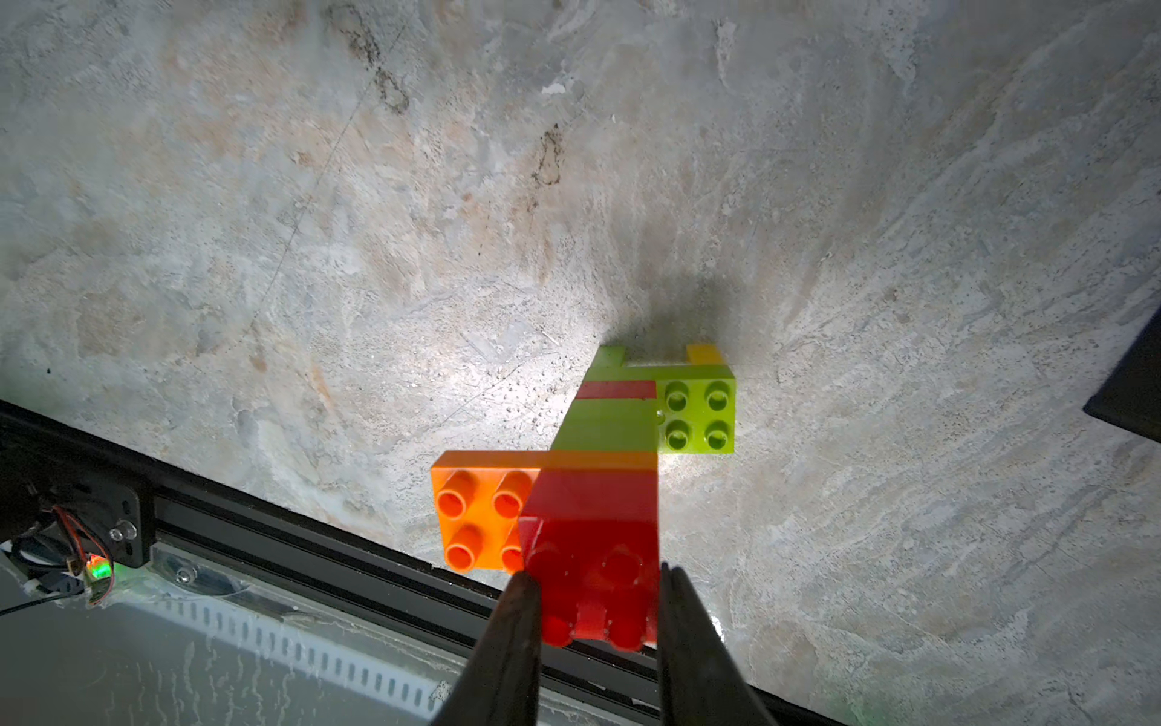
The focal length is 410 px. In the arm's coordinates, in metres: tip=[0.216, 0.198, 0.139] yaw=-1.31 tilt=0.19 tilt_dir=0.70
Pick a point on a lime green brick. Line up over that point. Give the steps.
Lime green brick: pixel (606, 425)
Spot straight below the gripper: (594, 591)
Offset right in the picture ~ -0.001 m
Offset up in the picture ~ 0.017 m
Picture right, in the arm's axes = (cos(yaw), sin(yaw)) = (cos(-1.31), sin(-1.31)) = (0.258, -0.966)
Picture up, in the arm's axes = (-sin(yaw), cos(yaw)) = (0.966, 0.258)
Move = offset right * picture right + offset up * picture up = -0.001 * (0.258, -0.966) + 0.017 * (0.966, 0.258) = (0.016, 0.005) m
New position = tip + move = (0.216, 0.198) + (0.016, 0.005) = (0.232, 0.203) m
Distance to move = sqrt(0.016**2 + 0.005**2) = 0.017 m
Lined up before moving (within 0.02 m)? 0.017 < 0.02, so yes
